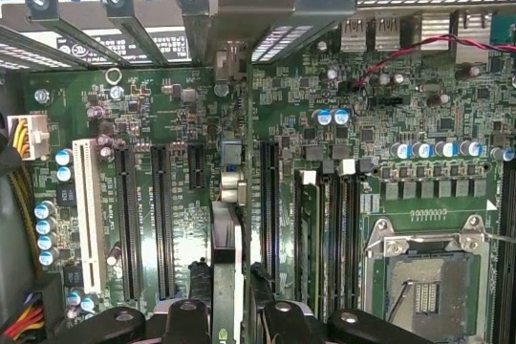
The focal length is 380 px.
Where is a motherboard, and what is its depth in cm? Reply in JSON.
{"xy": [360, 193], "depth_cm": 21.9}
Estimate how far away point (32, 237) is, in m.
0.217
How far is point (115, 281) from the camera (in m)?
0.221
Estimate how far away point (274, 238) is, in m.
0.219
